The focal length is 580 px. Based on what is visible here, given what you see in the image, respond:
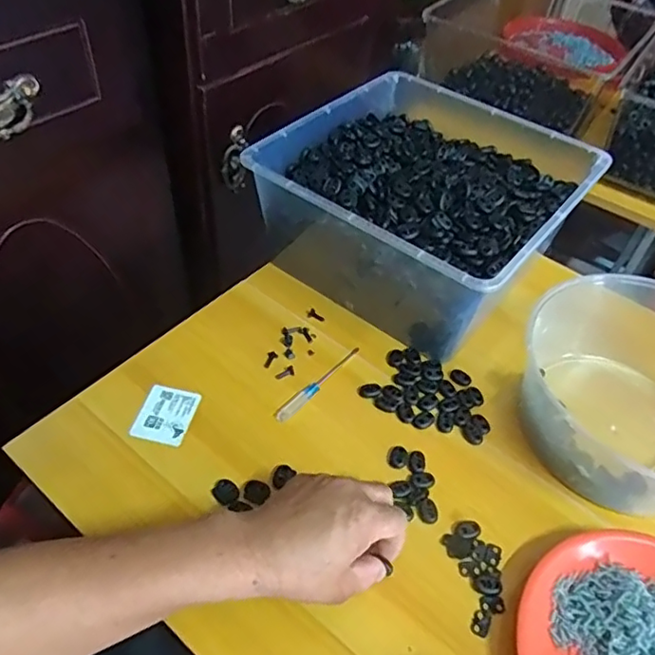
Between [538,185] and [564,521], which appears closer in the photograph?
[564,521]

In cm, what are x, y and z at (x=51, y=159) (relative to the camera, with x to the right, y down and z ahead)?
(-26.9, -16.4, 56.9)

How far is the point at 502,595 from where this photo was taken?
0.459 m

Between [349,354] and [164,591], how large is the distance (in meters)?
0.316

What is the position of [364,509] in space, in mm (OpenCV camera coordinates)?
(26, 127, 409)

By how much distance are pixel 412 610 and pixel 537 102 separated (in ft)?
2.958

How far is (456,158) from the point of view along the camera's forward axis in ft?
2.356

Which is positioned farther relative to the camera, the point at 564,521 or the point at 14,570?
the point at 564,521

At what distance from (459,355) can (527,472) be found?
5.68 inches

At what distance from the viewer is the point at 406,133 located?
2.479 feet

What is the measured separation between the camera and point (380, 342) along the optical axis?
24.91 inches

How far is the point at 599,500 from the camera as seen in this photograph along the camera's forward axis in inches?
20.85

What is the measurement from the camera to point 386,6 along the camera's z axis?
0.817 metres

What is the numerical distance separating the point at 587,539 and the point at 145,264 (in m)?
0.564

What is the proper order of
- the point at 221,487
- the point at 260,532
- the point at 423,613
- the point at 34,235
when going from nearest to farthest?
the point at 260,532
the point at 423,613
the point at 221,487
the point at 34,235

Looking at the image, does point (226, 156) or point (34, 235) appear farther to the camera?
point (226, 156)

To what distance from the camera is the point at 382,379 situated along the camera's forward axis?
0.597 m

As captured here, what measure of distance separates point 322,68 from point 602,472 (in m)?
0.603

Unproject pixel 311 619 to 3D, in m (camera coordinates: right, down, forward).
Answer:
(-0.012, 0.218, 0.436)

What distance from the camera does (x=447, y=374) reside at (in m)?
0.607

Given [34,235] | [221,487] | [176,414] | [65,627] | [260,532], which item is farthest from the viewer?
[34,235]

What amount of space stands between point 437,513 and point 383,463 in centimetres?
6.3

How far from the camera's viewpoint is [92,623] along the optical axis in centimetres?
34.9
